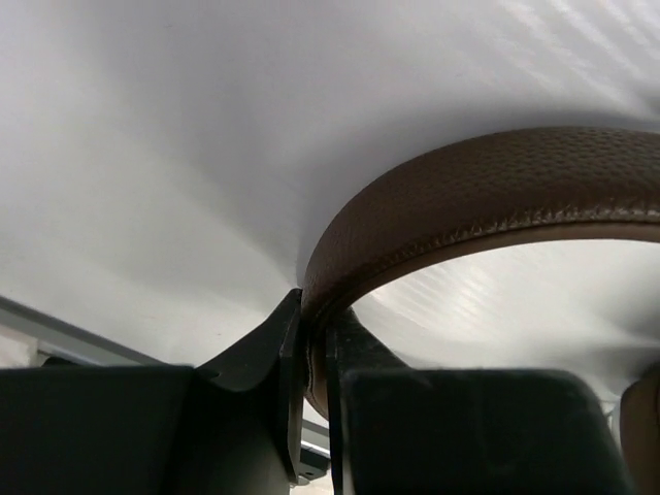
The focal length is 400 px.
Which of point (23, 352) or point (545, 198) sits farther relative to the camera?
point (23, 352)

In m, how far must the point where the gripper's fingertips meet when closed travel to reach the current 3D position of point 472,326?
0.061

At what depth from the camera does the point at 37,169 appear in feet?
0.443

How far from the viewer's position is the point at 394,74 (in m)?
0.092

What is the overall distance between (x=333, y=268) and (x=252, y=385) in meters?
0.046

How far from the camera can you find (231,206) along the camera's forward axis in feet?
0.432

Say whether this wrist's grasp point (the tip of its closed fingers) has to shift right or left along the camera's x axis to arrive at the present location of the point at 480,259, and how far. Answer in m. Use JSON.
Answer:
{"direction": "right", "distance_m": 0.053}

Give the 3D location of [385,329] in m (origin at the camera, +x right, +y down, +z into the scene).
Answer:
(0.022, 0.031, 0.167)

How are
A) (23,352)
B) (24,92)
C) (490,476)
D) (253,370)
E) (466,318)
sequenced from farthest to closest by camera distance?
(23,352) > (466,318) > (24,92) > (253,370) > (490,476)

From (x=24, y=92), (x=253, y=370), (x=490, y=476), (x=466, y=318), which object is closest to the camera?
(x=490, y=476)

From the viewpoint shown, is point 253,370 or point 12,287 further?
point 12,287

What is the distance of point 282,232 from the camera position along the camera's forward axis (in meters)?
0.136

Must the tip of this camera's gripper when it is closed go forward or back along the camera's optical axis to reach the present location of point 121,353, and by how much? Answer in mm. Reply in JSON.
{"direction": "forward", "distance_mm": 78}

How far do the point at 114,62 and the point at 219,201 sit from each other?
1.85 inches

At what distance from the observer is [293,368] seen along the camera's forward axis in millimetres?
88

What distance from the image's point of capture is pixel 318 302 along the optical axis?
10.5 cm

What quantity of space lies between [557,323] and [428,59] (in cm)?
10.6

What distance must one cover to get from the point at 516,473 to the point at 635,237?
69 mm

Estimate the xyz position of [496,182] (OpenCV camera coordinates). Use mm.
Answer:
(34, -15, 84)

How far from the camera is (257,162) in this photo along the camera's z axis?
0.117 metres

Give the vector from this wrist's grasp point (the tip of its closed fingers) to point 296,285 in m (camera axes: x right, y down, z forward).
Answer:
(-0.008, -0.004, 0.006)

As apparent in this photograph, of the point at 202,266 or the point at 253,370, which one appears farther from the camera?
the point at 202,266

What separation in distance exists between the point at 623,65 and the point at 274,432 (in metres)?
0.099

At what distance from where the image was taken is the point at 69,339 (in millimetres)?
225

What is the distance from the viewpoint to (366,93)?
0.097m

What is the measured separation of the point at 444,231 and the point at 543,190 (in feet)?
0.068

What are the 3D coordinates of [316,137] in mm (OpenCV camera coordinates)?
(-4, -31, 108)
